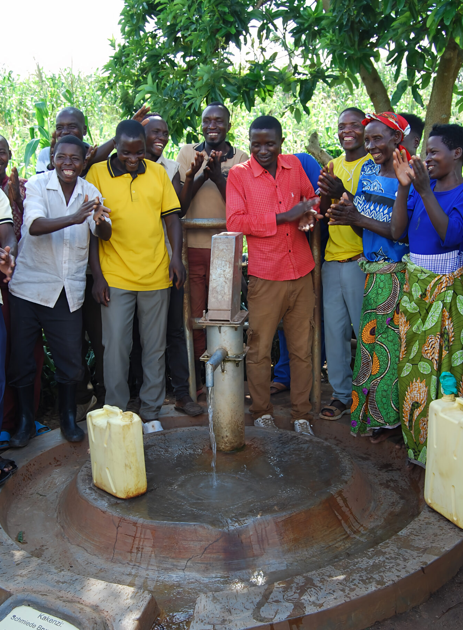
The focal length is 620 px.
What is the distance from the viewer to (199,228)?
4251 mm

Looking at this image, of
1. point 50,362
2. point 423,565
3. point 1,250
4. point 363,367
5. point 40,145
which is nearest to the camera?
point 423,565

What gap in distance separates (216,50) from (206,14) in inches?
15.0

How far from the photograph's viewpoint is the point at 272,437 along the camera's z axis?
3.60 meters

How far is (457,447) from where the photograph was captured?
268 centimetres

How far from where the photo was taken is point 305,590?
7.57ft

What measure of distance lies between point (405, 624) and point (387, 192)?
224cm

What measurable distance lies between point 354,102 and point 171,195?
52.5 feet

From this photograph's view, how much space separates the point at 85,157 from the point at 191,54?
240 cm

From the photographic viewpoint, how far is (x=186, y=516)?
9.24ft

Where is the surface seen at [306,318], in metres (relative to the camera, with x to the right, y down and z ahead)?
(0.48, 0.02, 3.96)

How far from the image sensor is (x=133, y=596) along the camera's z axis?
7.40ft

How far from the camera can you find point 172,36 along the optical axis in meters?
5.41

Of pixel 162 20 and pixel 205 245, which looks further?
pixel 162 20

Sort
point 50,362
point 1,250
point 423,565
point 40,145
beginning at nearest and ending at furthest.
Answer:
point 423,565 → point 1,250 → point 50,362 → point 40,145

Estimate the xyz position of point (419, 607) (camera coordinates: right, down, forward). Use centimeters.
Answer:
(72, 113, 244)

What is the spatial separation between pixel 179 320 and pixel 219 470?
4.12 ft

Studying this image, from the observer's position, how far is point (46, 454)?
144 inches

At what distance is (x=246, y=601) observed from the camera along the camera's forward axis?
2257 millimetres

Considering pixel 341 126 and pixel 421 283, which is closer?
pixel 421 283

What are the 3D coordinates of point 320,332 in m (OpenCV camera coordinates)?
(0.61, 0.12, 4.29)

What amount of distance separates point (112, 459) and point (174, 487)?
0.37 m

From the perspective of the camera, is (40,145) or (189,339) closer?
(189,339)
